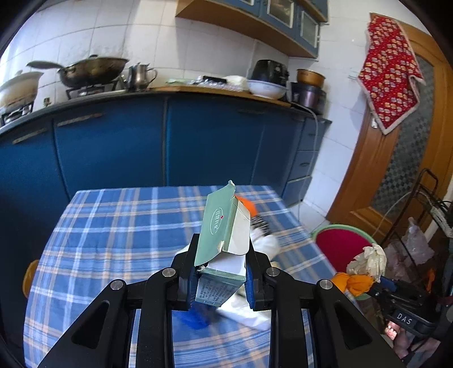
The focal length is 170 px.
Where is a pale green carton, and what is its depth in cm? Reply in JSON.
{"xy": [224, 240], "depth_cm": 8.0}
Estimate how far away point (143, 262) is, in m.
0.246
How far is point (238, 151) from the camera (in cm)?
77.4
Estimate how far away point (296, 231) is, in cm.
35.3
